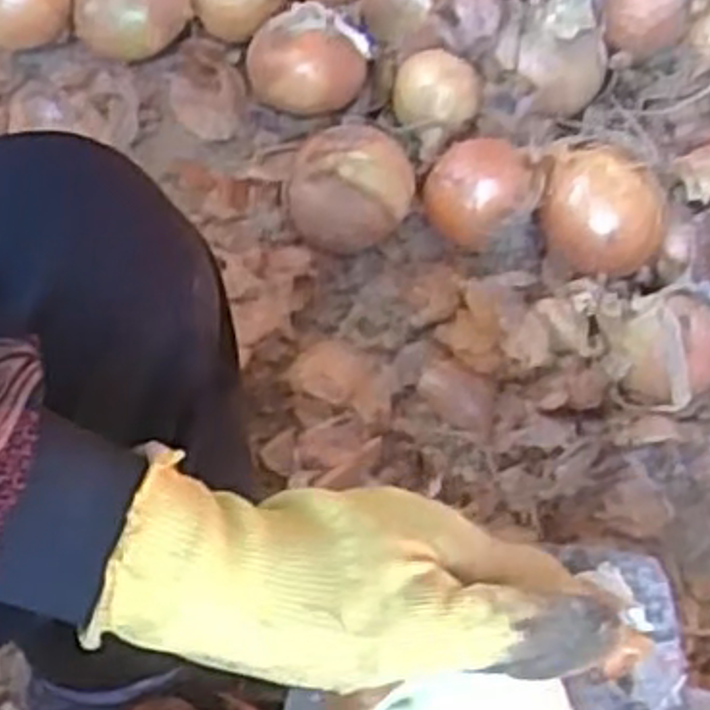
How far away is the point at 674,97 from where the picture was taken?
0.885m

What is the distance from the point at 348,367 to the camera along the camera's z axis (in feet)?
2.600

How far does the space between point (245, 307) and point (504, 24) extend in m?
0.289

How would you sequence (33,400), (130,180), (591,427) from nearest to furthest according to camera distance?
(33,400)
(130,180)
(591,427)

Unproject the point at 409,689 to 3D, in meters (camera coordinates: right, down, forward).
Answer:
(0.016, 0.098, 0.345)

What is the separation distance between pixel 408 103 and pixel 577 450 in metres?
0.281

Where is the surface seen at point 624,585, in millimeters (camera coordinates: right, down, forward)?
(101, 87, 453)

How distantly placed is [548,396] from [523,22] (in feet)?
0.928

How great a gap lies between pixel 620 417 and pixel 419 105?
0.867 ft

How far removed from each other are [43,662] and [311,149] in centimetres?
39.3

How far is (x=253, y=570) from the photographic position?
0.309 metres

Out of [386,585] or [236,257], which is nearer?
[386,585]

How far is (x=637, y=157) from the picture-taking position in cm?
80.9

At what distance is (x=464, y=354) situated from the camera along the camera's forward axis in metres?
0.804

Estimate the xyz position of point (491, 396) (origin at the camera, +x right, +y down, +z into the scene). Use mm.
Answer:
(90, 28, 796)

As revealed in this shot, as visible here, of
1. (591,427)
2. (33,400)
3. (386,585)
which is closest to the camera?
(33,400)

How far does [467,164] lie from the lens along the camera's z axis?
2.693ft

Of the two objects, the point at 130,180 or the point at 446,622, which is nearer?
the point at 446,622

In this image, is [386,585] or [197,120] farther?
[197,120]

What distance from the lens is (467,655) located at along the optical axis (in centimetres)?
31.9

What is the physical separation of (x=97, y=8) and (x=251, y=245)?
21.5 centimetres

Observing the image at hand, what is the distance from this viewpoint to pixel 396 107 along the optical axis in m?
0.874

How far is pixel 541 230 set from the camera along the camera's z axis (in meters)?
0.838
